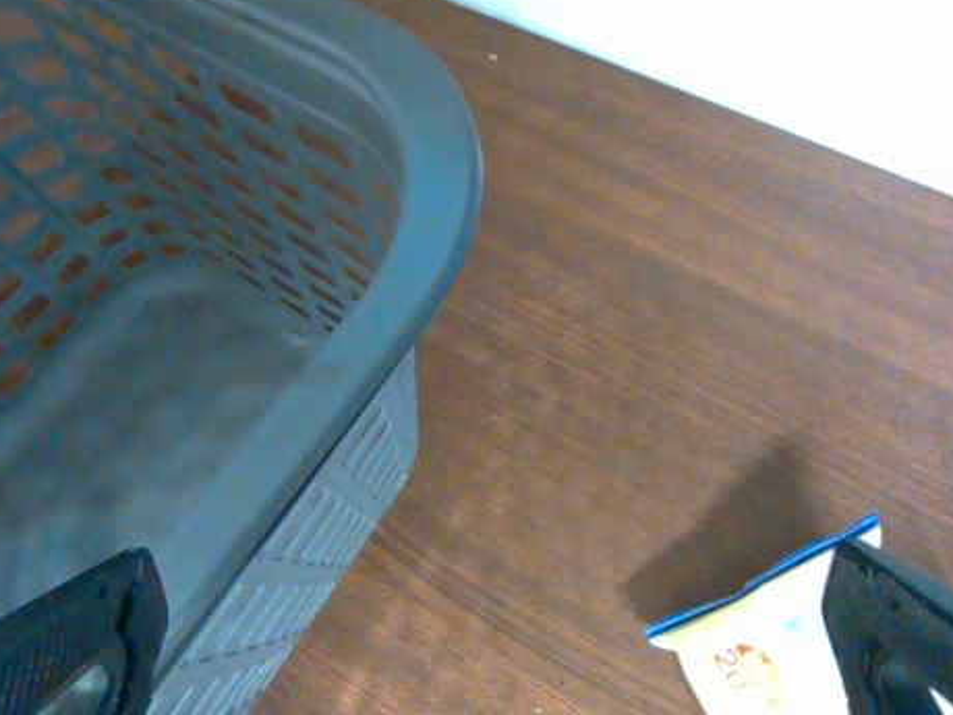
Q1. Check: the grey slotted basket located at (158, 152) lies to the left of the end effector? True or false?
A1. True

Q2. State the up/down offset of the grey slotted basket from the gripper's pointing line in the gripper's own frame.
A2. Up by 10 millimetres

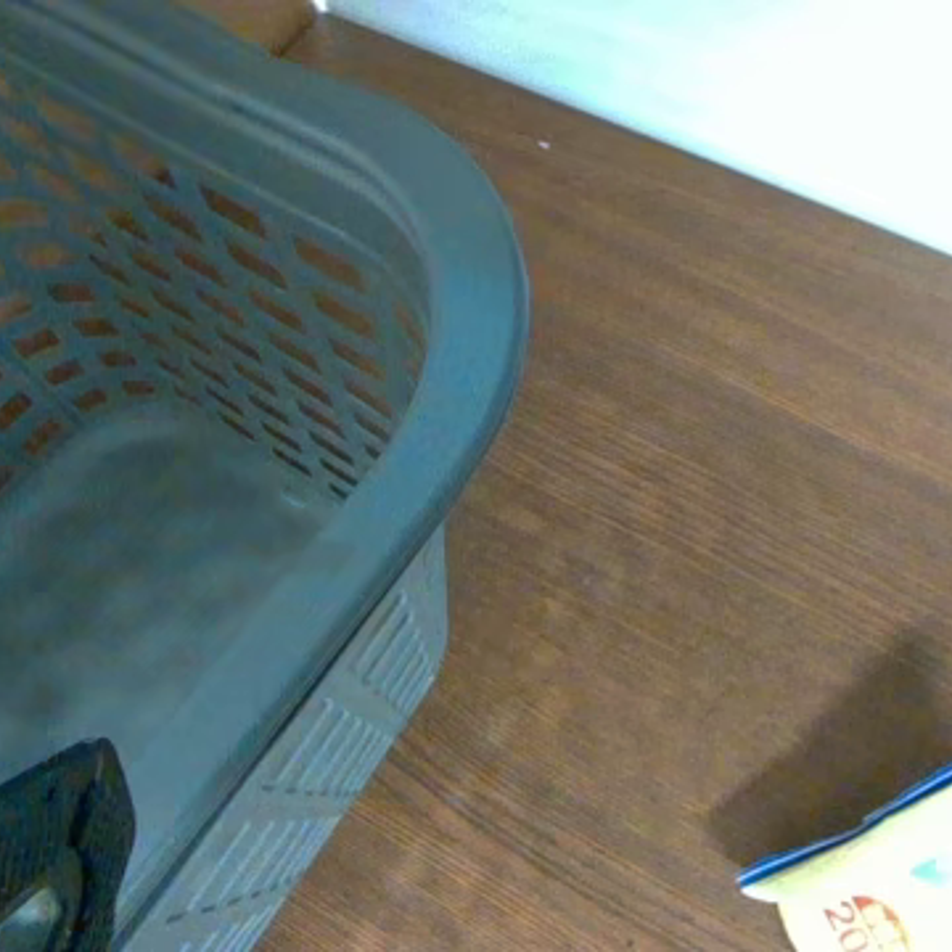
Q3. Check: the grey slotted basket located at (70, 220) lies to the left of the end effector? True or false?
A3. True

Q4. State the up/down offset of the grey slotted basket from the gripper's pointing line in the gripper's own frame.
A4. Up by 16 millimetres

